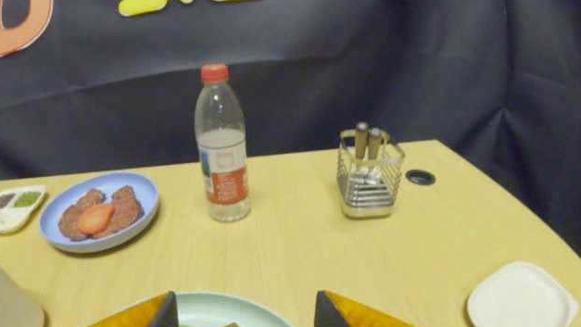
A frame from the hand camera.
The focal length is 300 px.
Relative to the camera, the spot at pixel [30, 182] sits at a depth of 48.4 centimetres.
In terms of distance to the camera, between the spot at pixel [258, 134] and the spot at pixel [32, 207] the larger belongs to the spot at pixel [258, 134].
Of the two, the spot at pixel [23, 97] and the spot at pixel [466, 204], the one nearest the camera is the spot at pixel [466, 204].
The spot at pixel [272, 65] has a depth from the camera of 65.2 centimetres.
The spot at pixel [308, 313] sits 26.3 centimetres from the camera.
